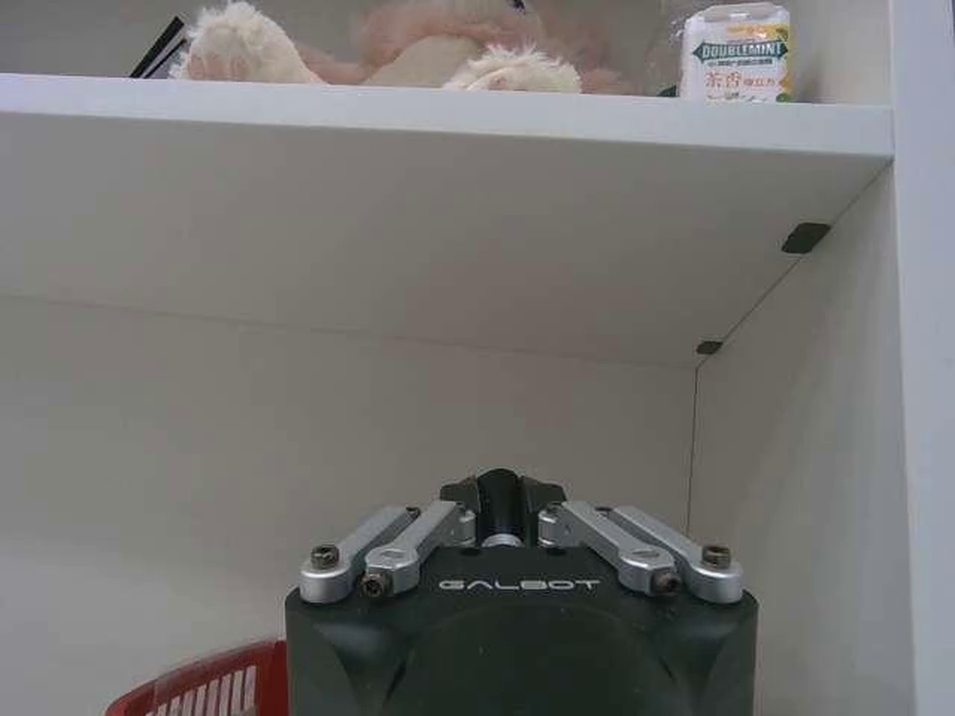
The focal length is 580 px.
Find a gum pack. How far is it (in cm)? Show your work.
Pixel: (742, 52)
Opposite edges: (681, 52), (790, 52)
Apparent span = 790 - 681 = 109 px
Real span ≈ 4.0 cm
Depth = focal length * real span / apparent span = 580 * 4.0 / 109 = 21.3 cm
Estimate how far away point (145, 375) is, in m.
0.431
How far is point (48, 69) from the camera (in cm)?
53.1
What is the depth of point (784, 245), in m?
0.219
